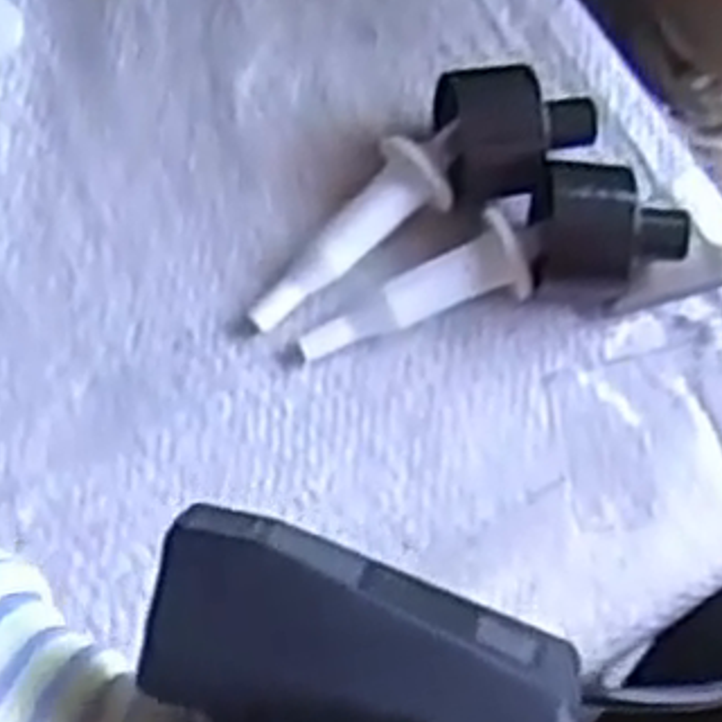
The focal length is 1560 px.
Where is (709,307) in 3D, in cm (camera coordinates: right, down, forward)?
(8.4, -1.2, 39.0)

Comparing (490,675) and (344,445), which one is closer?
(490,675)

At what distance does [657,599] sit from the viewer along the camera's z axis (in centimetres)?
36.7

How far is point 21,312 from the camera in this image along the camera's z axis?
0.37 meters

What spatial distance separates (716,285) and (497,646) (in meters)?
0.16

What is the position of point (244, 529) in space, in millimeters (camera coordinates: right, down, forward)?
(-19, 27, 254)

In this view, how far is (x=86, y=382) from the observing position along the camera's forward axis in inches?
14.59

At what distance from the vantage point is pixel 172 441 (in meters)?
0.37

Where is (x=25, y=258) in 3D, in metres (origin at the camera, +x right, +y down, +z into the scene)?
(-0.081, -0.025, 0.378)

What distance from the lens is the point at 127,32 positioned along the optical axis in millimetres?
397

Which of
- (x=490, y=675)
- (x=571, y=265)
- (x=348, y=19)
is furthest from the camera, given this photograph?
(x=348, y=19)

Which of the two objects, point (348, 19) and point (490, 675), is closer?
point (490, 675)

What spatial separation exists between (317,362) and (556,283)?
0.193ft

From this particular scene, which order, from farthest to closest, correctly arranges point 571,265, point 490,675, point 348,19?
point 348,19
point 571,265
point 490,675

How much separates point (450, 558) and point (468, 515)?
11 millimetres

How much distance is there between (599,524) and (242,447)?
0.09m

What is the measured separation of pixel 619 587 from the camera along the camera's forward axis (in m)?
0.37

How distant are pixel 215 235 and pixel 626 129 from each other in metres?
0.11

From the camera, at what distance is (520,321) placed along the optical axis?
38.6cm

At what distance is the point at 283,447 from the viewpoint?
370 millimetres

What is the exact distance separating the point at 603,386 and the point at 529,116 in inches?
2.62

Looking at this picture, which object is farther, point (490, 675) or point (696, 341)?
point (696, 341)

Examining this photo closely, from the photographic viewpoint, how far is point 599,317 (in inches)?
15.21
